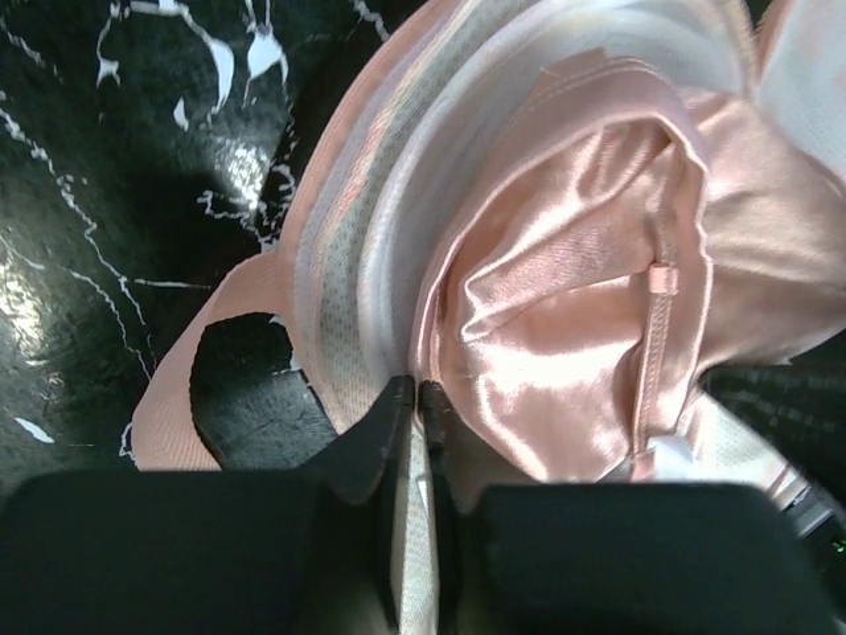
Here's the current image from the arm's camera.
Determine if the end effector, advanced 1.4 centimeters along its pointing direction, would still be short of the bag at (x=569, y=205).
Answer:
Yes.
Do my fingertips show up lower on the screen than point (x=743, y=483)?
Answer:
No.
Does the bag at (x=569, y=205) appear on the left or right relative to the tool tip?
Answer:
Right.
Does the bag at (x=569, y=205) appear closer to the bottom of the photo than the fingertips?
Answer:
No.
